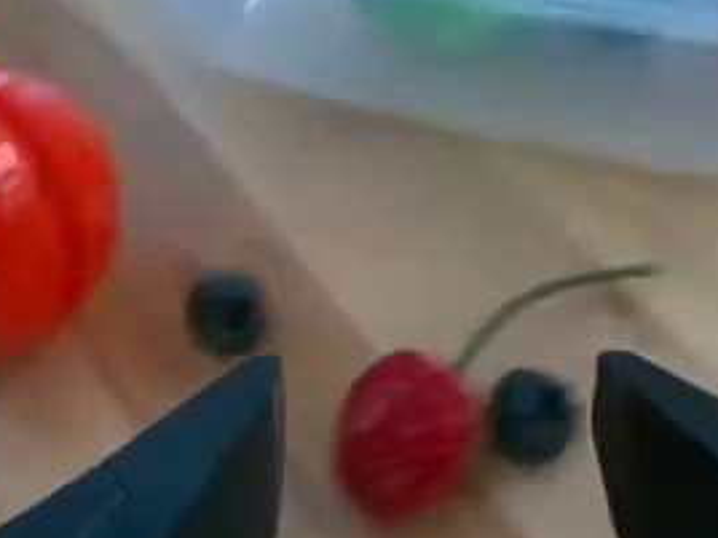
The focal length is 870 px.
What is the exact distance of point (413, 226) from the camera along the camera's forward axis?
0.567 ft

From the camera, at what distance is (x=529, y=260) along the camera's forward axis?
0.539 feet

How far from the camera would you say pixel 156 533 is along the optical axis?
0.06 m

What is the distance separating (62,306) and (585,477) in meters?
0.10

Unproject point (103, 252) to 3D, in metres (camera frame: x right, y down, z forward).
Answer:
(-0.047, -0.003, 0.158)

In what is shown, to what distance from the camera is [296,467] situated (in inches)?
5.92

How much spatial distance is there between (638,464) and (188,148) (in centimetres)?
13.2

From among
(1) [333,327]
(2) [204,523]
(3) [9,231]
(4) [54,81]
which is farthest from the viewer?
(4) [54,81]

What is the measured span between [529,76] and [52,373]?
11.6 centimetres

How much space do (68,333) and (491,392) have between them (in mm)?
84

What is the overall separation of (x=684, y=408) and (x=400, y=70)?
12.5 centimetres

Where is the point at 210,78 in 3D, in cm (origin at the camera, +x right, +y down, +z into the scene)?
(-3.5, -4.5, 20.6)

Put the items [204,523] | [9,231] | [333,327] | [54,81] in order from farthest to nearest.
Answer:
[54,81] → [333,327] → [9,231] → [204,523]

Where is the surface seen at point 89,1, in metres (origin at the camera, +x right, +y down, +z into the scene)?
(-0.072, -0.072, 0.230)

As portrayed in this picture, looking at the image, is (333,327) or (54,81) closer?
(333,327)

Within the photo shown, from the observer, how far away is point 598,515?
0.449 ft

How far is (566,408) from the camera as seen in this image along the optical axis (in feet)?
0.47

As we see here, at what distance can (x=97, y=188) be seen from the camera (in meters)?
0.15

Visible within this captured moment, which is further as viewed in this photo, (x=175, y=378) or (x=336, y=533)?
(x=175, y=378)

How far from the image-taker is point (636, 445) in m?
0.09

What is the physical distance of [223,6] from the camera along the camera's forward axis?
219mm

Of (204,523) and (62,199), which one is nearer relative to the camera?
(204,523)
